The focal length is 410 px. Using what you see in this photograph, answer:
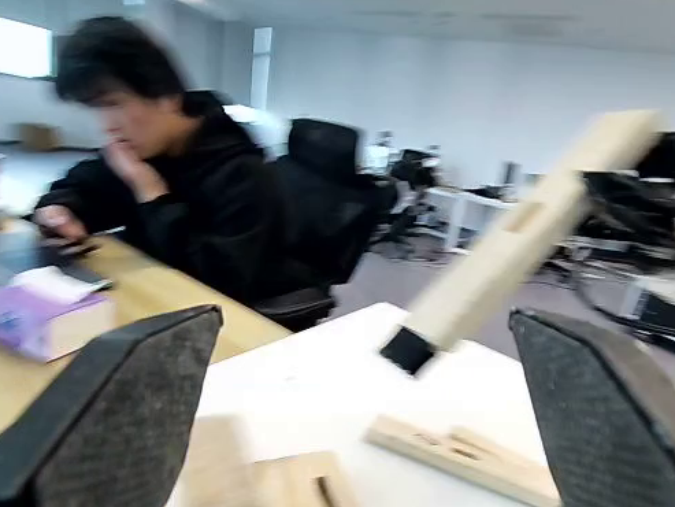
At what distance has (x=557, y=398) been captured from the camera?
7.5 centimetres

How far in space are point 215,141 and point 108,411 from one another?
3.015 ft

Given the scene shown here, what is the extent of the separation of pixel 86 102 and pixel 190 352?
2.933 ft

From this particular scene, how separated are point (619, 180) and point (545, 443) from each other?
0.797 ft

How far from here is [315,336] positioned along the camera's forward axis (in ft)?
2.272

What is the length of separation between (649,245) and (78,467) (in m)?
0.318

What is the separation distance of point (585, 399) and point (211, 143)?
93.3cm

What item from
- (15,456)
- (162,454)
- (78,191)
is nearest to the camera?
(15,456)

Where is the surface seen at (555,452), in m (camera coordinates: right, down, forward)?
(0.042, 0.039, 0.077)

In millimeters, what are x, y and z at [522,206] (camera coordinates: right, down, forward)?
(144, -37, 320)

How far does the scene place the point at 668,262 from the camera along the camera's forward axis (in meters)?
0.270

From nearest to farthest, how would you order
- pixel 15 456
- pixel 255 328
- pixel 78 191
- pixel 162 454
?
pixel 15 456, pixel 162 454, pixel 255 328, pixel 78 191

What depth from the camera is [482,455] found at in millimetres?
442

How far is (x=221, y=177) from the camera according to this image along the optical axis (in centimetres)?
87.4

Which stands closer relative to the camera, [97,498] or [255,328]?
[97,498]

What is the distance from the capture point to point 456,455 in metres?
0.433

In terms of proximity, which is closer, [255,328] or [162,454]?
[162,454]

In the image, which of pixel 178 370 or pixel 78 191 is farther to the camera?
pixel 78 191

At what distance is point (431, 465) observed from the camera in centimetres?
43.4

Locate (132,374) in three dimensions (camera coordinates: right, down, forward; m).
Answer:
(-0.032, 0.019, 0.066)

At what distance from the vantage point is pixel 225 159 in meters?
0.905

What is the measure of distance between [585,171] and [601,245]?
52mm

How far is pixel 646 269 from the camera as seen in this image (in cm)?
27.5
